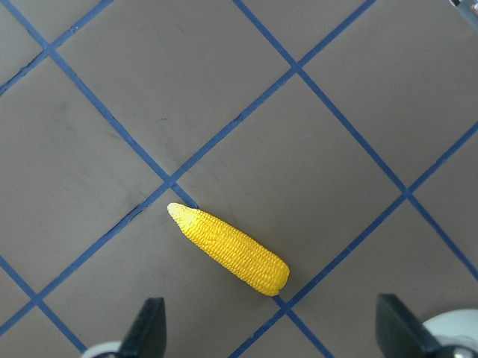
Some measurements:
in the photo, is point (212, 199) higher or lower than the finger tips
Higher
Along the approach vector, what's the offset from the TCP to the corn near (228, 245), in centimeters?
~27.4 cm
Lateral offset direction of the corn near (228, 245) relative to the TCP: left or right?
Left
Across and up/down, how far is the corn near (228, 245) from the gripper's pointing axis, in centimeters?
2.9 cm left, 5.5 cm down
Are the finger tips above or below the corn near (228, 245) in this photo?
Below
